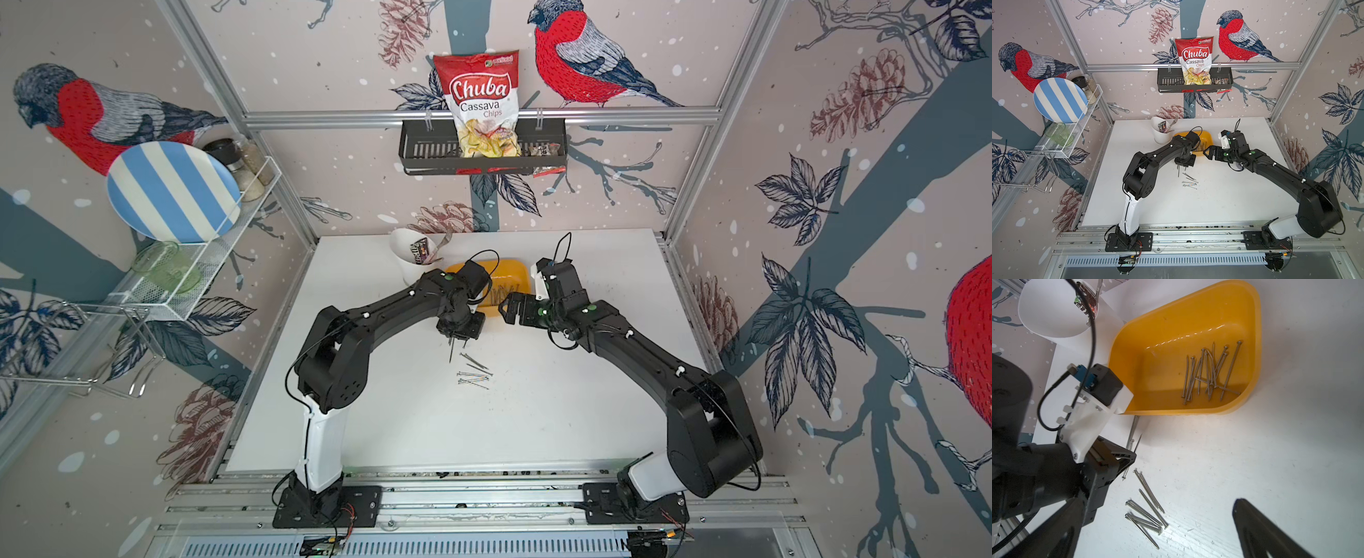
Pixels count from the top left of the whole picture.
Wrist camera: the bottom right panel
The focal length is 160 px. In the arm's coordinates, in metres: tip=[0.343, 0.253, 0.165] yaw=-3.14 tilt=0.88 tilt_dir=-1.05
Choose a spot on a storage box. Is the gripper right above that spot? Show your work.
Storage box: at (1165, 334)
Where the gripper would land: (1214, 482)
Error right in the image: about -0.062 m
Error up in the image: about 0.242 m
Image right, in the arm's axes = (cos(yaw), sin(yaw)) = (cos(-3.14), sin(-3.14)) = (-1.000, -0.002)
Image up, in the arm's axes = (-sin(yaw), cos(yaw)) = (0.002, -1.000)
Move = error right * image right + error up * image up = -0.062 * (-1.000, -0.002) + 0.242 * (0.002, -1.000) = (0.062, -0.242) m
New position = tip + move = (0.343, 0.253) + (0.062, -0.242) = (0.405, 0.011) m
Length of the move = sqrt(0.062^2 + (-0.242)^2) = 0.250 m
Lined up (within 0.02 m)? 0.250 >= 0.02, so no
